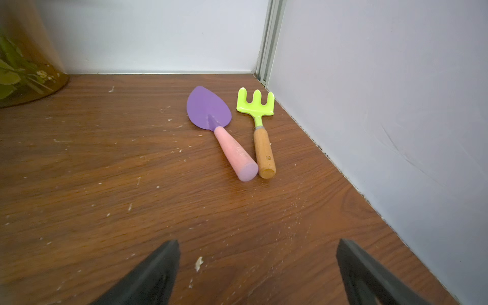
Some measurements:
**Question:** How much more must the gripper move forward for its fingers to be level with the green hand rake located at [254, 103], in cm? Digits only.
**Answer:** 28.4

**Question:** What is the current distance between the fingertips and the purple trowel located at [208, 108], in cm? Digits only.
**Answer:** 26.8

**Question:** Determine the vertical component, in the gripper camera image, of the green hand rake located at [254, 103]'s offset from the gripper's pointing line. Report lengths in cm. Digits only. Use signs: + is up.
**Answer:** 1.8

